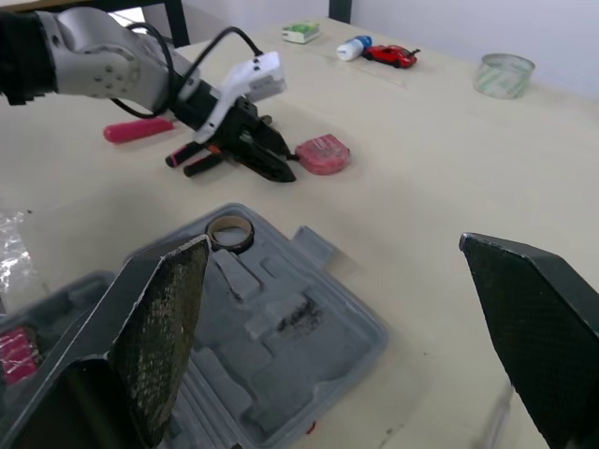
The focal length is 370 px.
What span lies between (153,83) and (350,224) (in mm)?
230

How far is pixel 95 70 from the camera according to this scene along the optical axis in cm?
29.8

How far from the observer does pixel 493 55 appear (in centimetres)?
62.1

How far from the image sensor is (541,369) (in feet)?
0.227

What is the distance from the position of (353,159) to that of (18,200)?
0.386m

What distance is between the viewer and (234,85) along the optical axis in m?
0.352

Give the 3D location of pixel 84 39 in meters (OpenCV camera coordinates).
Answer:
(-0.168, -0.145, 0.284)

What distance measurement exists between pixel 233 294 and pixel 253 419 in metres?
0.098

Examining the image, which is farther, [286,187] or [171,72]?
[286,187]

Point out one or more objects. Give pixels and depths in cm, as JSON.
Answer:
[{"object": "red screwdriver", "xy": [140, 129], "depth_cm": 47.1}, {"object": "pink-handled pliers", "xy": [193, 162], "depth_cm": 42.4}]

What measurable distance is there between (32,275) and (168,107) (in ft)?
0.657

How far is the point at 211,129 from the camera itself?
37.1 centimetres

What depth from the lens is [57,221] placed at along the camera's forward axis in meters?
0.376

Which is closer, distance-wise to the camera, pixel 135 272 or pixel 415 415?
pixel 135 272

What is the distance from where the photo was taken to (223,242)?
33.1 cm

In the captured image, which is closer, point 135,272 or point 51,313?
point 135,272

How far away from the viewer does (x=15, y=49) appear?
0.266 m

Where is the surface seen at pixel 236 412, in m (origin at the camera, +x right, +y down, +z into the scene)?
(-0.039, 0.115, 0.221)
